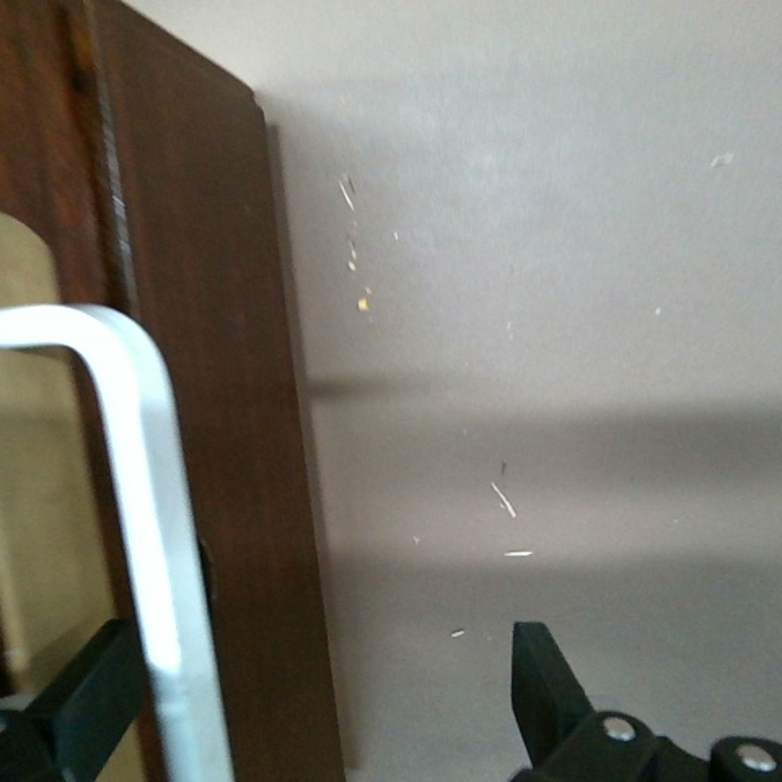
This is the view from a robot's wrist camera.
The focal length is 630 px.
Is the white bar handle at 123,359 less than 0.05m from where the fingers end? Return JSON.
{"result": false}
